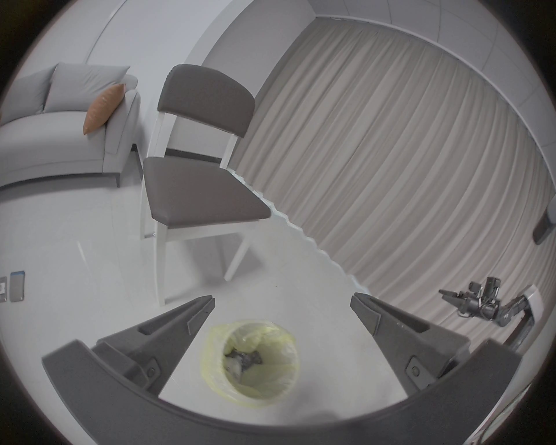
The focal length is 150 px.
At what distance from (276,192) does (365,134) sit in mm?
1162

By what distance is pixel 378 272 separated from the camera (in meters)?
1.26

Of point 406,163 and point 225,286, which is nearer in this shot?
point 225,286

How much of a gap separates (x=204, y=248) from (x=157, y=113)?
2.231 feet

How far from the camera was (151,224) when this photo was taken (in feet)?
2.29

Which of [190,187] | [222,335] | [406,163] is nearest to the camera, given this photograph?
[222,335]

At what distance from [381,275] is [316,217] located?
87.9 centimetres

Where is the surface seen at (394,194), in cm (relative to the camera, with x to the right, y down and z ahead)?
(103.5, -26.0, 113.1)

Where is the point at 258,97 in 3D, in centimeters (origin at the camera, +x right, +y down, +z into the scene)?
(-28.5, -176.4, 170.5)

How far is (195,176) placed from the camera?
44.4cm

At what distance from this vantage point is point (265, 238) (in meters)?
1.19

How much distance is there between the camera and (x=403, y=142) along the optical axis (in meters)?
1.02

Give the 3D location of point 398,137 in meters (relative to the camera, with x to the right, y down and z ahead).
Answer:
(1.108, -0.800, 1.030)

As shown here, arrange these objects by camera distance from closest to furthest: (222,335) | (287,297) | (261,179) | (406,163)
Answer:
(222,335)
(287,297)
(406,163)
(261,179)

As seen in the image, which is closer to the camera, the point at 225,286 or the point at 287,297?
the point at 225,286

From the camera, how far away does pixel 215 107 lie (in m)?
0.45

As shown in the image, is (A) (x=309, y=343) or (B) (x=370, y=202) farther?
(B) (x=370, y=202)

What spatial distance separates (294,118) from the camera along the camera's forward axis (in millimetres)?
1483

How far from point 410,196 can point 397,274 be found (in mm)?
739

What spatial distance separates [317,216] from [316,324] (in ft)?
3.38

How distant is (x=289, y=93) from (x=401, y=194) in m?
1.71

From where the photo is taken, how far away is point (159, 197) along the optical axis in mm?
285

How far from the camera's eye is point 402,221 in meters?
1.12
